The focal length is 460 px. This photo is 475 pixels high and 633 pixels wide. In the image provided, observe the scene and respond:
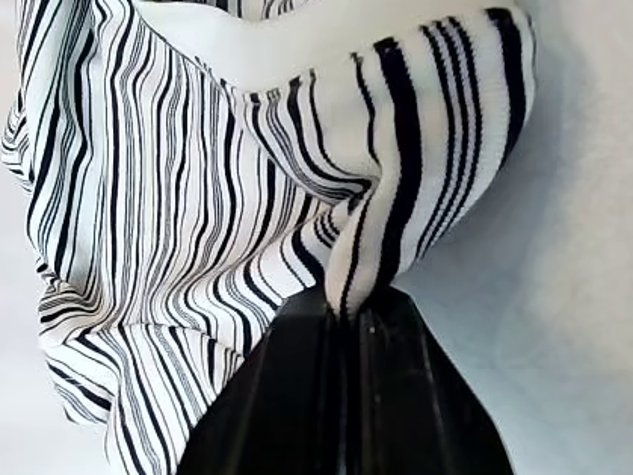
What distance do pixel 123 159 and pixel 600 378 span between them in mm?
215

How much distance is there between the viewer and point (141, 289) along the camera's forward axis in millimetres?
193

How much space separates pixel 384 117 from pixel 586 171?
36 millimetres

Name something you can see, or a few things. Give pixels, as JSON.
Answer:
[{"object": "plain white ribbed band", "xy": [375, 29]}]

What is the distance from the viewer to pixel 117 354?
0.195 m

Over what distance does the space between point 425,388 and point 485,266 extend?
3.4cm

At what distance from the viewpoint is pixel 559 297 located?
77mm

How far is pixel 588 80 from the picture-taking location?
7.8 centimetres

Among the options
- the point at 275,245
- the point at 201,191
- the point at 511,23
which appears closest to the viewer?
the point at 511,23

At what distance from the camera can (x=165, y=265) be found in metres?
0.180

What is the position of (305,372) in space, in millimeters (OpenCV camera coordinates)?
(-1, 19, 62)

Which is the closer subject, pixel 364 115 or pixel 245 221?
pixel 364 115

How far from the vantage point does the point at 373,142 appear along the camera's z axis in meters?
0.080

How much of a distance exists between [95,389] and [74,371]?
1.8cm

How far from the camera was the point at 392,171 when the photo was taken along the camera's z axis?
0.253ft

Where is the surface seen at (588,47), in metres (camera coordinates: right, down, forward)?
(0.048, -0.033, 0.079)

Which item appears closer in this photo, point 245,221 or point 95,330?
point 245,221

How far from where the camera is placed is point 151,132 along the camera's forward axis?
204mm
